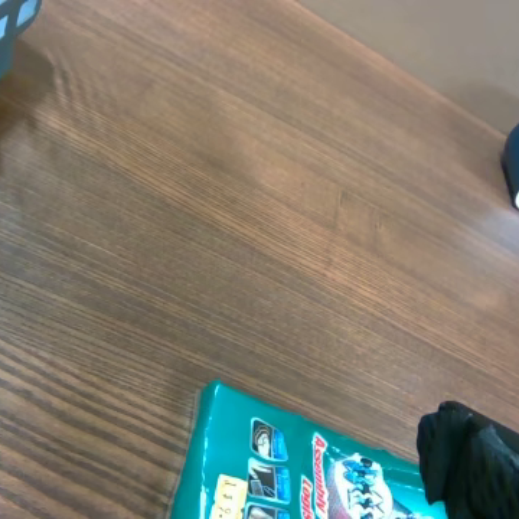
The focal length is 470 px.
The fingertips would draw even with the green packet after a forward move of 0.07 m.
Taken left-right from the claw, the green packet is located 0.03 m right.
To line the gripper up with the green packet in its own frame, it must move 0.09 m down.
